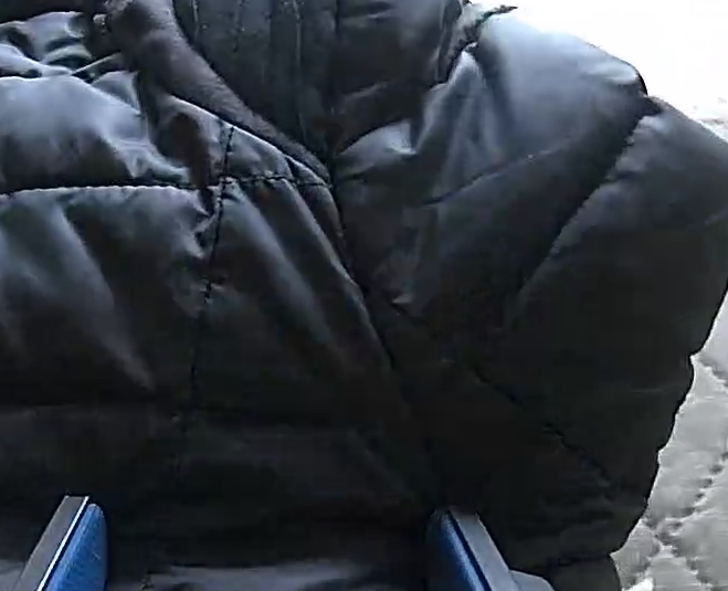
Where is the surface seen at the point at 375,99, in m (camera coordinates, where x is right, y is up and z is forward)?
(0.003, 0.037, 0.125)

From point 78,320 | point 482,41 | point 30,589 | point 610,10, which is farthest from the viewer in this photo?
point 610,10

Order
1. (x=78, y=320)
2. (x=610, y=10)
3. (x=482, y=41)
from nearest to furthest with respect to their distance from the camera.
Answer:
(x=78, y=320) → (x=482, y=41) → (x=610, y=10)

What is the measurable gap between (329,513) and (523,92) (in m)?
0.082

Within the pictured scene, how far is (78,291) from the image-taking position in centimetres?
10.8

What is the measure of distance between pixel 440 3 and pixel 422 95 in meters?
0.023

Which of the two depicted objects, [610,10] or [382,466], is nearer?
[382,466]

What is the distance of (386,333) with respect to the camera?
0.114 m

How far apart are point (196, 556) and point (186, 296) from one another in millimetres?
45

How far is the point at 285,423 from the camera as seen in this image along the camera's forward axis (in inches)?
4.45

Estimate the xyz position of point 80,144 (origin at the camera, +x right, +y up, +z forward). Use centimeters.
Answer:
(-5.4, 3.0, 11.8)

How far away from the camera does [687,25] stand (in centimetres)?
24.7

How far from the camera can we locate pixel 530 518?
0.383 feet

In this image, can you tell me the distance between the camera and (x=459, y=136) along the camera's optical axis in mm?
118

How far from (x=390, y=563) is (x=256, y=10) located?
11.3 centimetres

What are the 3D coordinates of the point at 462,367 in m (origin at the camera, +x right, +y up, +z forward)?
(0.017, -0.012, 0.113)

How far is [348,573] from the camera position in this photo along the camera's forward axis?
10.8 cm

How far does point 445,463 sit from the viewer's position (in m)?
0.116

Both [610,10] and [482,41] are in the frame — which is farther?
[610,10]

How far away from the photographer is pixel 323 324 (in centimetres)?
11.1

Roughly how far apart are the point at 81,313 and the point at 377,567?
0.221 feet

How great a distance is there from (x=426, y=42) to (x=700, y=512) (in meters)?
0.125

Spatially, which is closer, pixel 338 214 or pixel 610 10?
pixel 338 214
